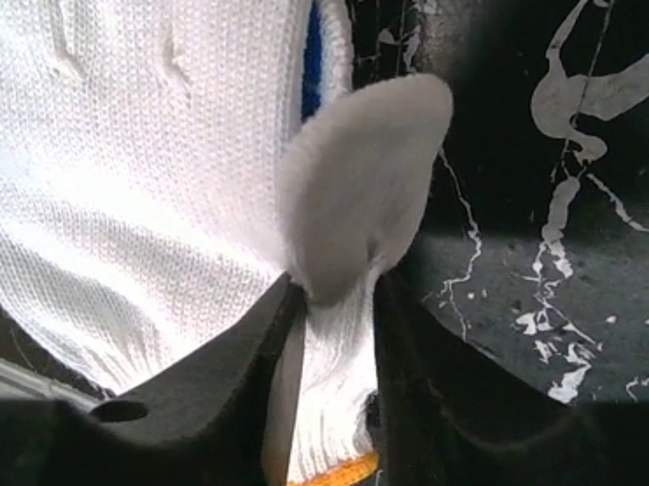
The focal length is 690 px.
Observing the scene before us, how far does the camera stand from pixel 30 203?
0.16 meters

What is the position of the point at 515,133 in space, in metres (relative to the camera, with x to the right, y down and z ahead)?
(0.037, -0.021, 0.131)

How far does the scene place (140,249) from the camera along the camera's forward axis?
159mm

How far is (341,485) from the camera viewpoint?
0.664 feet

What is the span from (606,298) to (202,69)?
0.10m

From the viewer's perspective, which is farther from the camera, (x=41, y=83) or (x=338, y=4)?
(x=41, y=83)

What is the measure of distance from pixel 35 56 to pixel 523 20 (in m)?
0.10

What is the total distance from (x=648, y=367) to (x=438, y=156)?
6.9 cm

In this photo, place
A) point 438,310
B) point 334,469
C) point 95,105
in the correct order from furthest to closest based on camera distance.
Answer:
point 334,469 > point 438,310 > point 95,105

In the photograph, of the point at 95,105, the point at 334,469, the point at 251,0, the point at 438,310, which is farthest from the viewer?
the point at 334,469

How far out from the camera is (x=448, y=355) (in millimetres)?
96

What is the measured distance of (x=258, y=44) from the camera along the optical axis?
0.12 m

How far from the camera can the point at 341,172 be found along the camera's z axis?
12.4 centimetres

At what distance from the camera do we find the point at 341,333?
15.6 centimetres

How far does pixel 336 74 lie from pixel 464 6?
0.03 metres

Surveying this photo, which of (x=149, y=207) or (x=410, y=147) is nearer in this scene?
(x=410, y=147)

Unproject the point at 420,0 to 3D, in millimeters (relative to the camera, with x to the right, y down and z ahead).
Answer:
(18, -44, 122)

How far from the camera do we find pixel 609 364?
0.16 metres

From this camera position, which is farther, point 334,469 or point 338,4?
point 334,469

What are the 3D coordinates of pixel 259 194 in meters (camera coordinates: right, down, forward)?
(-0.013, -0.010, 0.136)

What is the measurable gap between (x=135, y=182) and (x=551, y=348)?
103 millimetres

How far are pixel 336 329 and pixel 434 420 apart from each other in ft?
0.27

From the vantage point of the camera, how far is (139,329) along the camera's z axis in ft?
0.57
